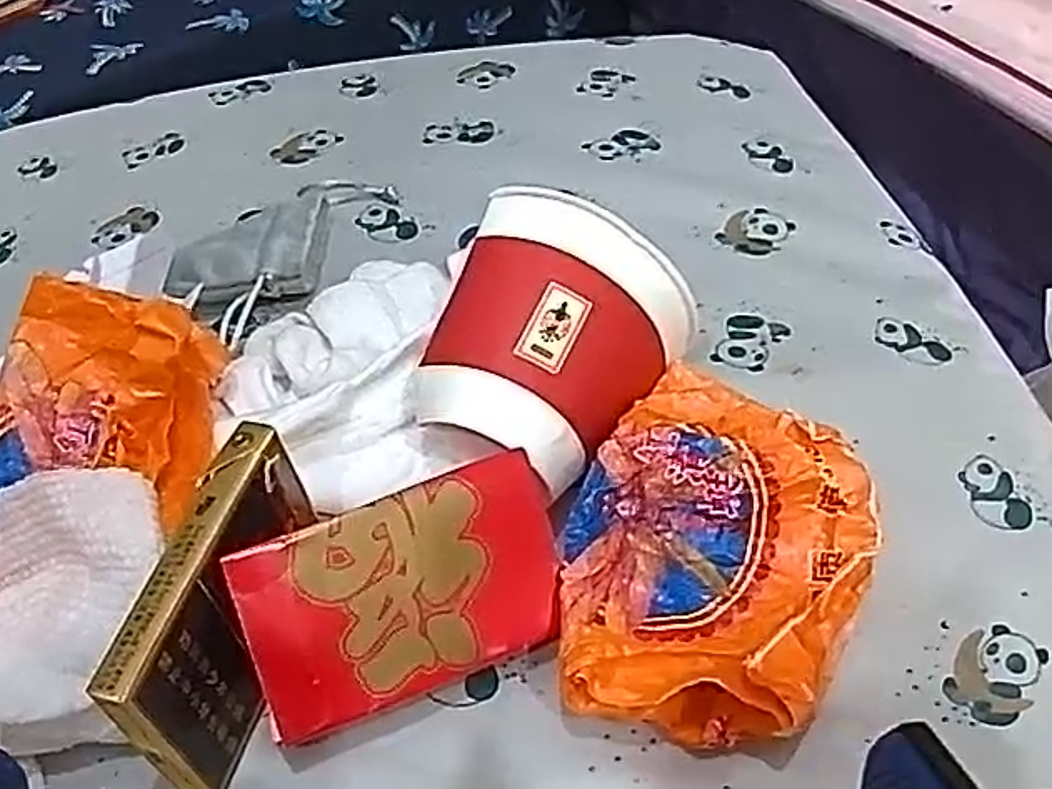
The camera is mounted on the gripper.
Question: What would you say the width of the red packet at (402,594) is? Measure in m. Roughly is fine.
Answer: I'd put it at 0.05 metres.

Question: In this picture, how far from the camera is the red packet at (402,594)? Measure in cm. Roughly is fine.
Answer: The camera is 27 centimetres from the red packet at (402,594).

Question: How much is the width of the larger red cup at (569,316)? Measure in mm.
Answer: About 69 millimetres, judging by the image.

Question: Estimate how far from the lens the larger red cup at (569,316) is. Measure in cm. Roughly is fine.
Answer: Close to 31 centimetres.

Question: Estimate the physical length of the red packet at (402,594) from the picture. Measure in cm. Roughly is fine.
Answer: That's around 9 centimetres.

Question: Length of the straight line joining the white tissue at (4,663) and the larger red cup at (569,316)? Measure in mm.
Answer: Straight line: 198 millimetres.

